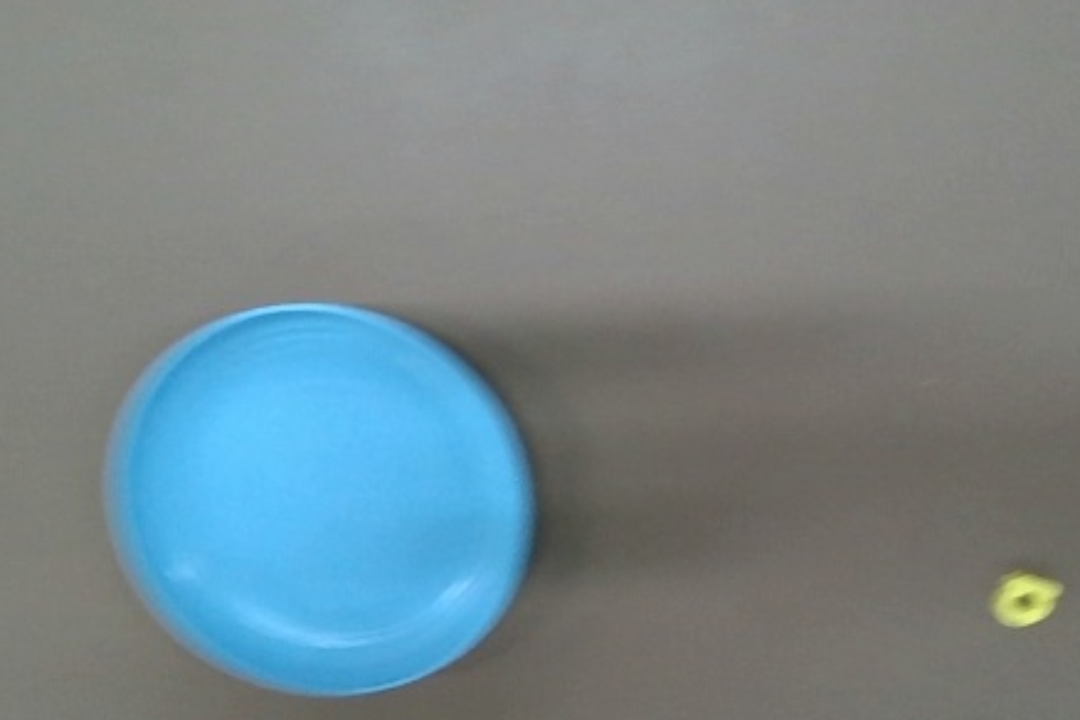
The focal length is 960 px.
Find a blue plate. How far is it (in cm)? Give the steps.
Location: (324, 489)
Endpoints: (320, 306), (320, 694)
Size in pixels = 694 - 306 = 388 px
True size ≈ 19.6 cm
Depth = focal length * true size / size in pixels = 960 * 19.6 / 388 = 48.5 cm
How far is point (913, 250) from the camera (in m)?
0.439
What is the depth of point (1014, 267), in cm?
44.0
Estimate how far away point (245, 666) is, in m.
0.483
